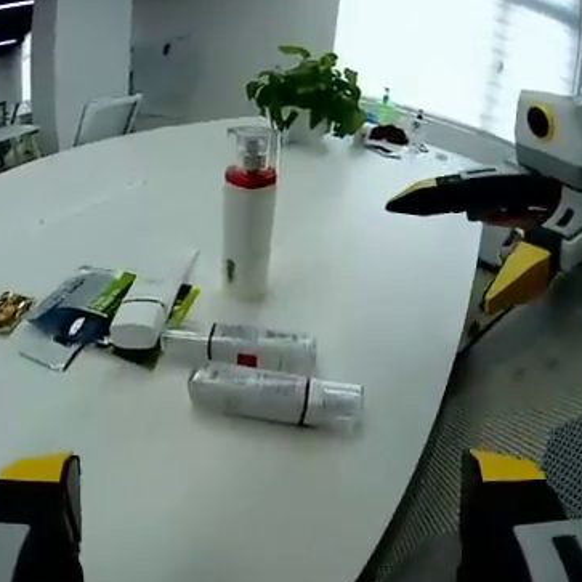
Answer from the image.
Operator: distance from camera to the bottle at (270, 395) in cm?
Robot: About 22.5 centimetres
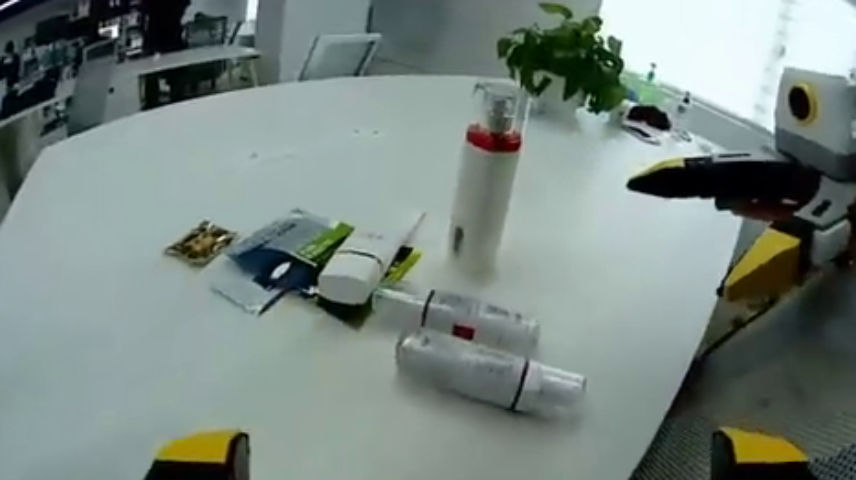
Operator: distance from camera to the bottle at (519, 383) in cm?
Robot: About 23.1 centimetres
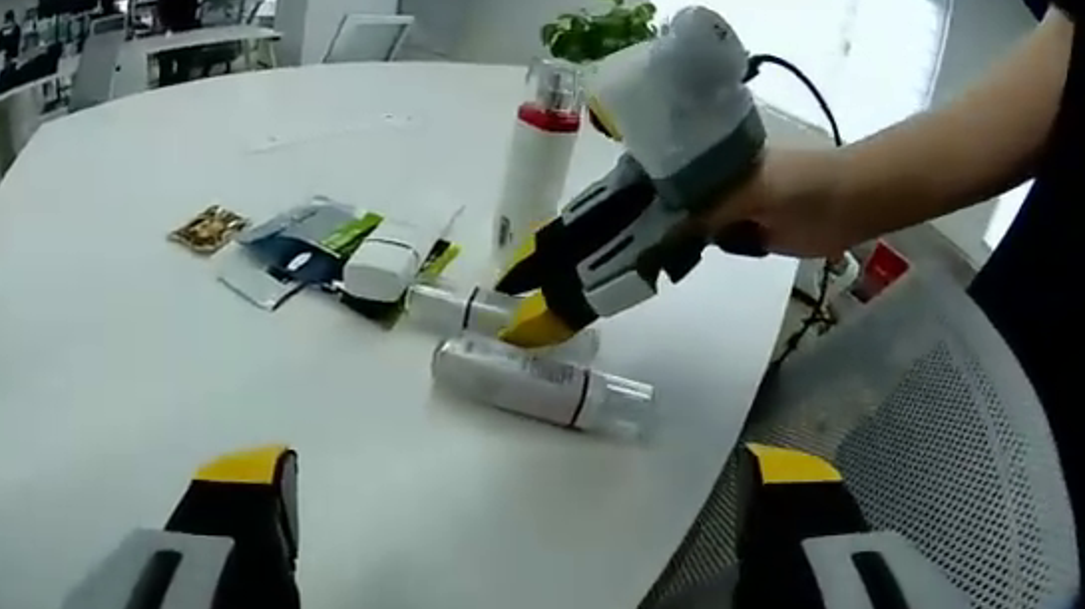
Operator: distance from camera to the bottle at (556, 393) in cm?
Robot: About 21.4 centimetres
